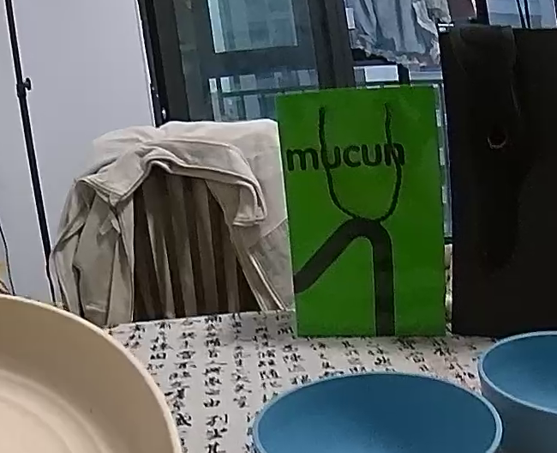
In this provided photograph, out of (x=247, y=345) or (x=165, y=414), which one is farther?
(x=247, y=345)

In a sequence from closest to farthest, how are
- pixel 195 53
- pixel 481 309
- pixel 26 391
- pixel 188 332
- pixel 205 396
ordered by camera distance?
pixel 26 391
pixel 205 396
pixel 481 309
pixel 188 332
pixel 195 53

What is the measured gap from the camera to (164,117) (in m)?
2.188

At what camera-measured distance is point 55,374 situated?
19.1 centimetres

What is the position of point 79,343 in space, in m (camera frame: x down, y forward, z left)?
(0.036, 0.189, 0.062)

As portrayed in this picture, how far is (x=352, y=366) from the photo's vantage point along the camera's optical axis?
25.22 inches

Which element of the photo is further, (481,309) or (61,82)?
(61,82)

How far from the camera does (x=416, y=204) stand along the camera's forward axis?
0.689 meters

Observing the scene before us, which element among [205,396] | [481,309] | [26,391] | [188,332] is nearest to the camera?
[26,391]

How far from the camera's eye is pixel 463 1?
10.379 feet

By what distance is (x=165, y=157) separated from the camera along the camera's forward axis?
1421 millimetres

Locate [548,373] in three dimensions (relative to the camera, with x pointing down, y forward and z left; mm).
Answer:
(110, 484, -227)

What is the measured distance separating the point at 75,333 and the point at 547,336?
41.5cm

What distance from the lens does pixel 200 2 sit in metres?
2.204

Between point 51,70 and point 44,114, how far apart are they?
151mm

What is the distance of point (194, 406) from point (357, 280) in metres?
0.245

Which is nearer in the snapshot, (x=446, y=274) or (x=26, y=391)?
(x=26, y=391)

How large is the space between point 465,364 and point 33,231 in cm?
165.2

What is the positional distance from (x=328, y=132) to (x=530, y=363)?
0.331 meters

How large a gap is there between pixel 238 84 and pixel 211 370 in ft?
5.806

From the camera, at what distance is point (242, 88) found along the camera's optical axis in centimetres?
229.7

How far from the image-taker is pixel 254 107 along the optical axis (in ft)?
7.596

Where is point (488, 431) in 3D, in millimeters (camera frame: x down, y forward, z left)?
(118, 363, -132)
